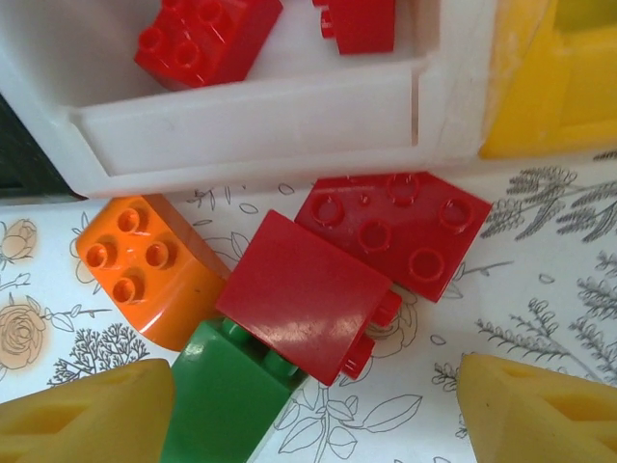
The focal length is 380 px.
the white bin located at (250,126) distance along gripper axis ... 3.2 cm
lateral correction for the white bin located at (250,126) ... left
fingers-to-white bin located at (250,126) vertical offset, tool frame ... up 5.5 cm
